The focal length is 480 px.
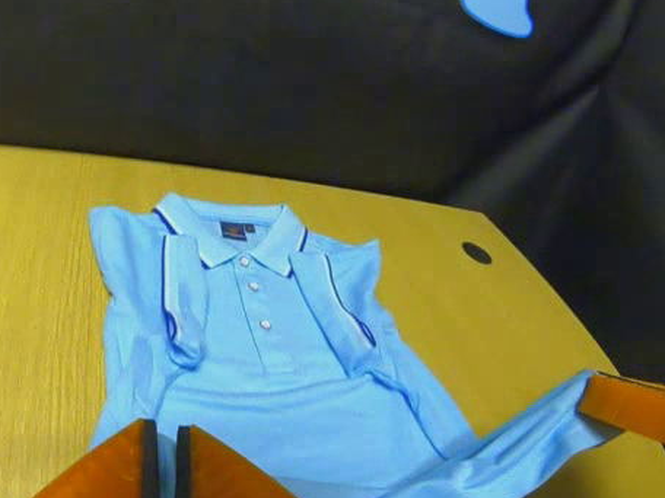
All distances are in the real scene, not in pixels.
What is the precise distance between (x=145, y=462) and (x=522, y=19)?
74.3 cm

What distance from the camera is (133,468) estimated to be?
10.1 centimetres

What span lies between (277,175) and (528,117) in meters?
0.459

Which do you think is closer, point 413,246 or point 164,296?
point 164,296

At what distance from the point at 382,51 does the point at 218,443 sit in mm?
547

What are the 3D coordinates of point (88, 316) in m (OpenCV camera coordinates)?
(-0.171, 0.057, 0.296)

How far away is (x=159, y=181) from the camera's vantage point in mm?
496

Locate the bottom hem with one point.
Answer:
(483, 469)

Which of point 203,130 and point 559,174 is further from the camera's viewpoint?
point 559,174

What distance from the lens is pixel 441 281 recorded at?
1.786 feet

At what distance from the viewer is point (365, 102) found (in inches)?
23.07

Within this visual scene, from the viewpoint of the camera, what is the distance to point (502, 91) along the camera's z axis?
0.664m

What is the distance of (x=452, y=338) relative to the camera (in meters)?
0.459

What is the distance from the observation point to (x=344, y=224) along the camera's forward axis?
571mm

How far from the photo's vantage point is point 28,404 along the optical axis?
219 mm

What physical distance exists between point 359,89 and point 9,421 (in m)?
0.548

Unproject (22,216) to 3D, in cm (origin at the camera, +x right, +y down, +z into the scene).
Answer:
(-27.4, -3.4, 35.0)

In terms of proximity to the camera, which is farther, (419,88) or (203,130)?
(419,88)

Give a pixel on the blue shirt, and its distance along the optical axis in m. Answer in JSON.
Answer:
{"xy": [264, 353], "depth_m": 0.338}
